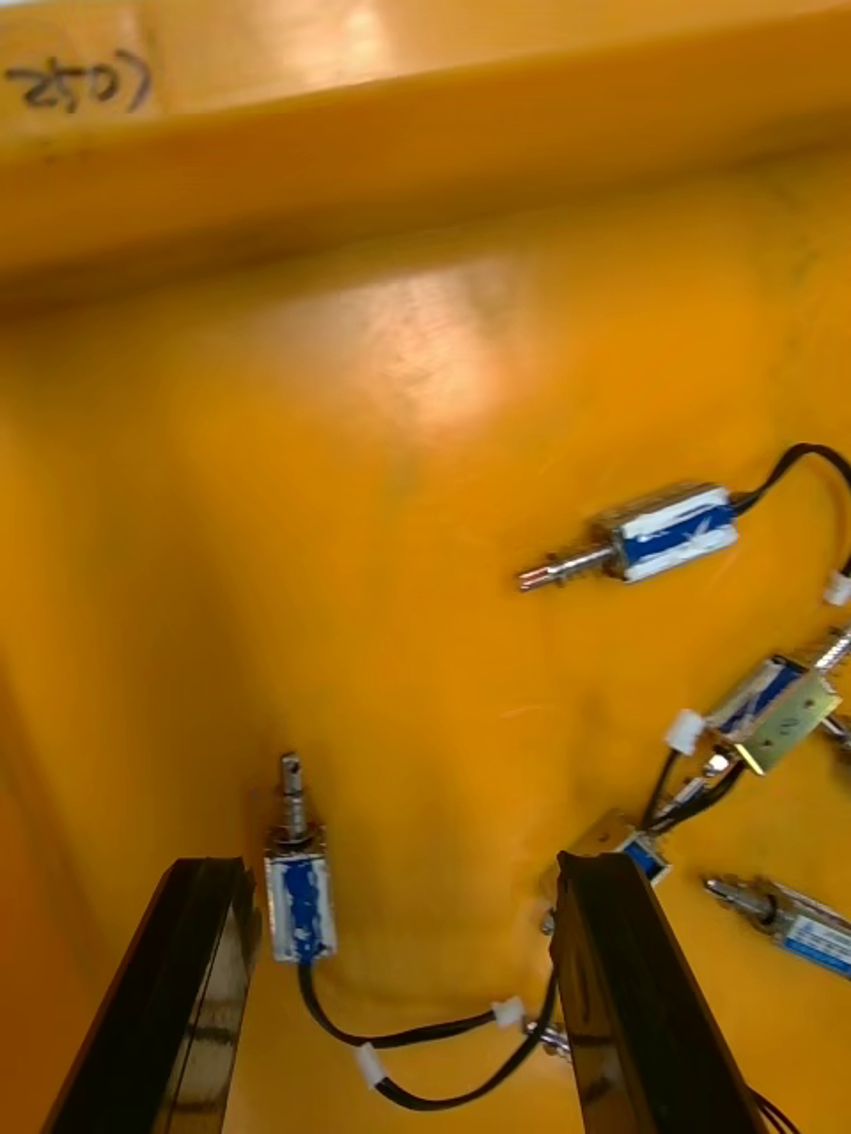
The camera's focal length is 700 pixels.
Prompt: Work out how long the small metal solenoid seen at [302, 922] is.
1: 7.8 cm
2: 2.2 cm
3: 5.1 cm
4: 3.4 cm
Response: 3

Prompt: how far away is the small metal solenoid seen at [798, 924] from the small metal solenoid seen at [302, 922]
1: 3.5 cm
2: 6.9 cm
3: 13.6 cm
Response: 3

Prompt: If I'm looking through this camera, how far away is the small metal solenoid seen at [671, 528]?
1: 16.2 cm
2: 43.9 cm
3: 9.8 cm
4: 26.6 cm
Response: 1

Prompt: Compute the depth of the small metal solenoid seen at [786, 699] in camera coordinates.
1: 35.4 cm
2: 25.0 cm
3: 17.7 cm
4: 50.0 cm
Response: 3

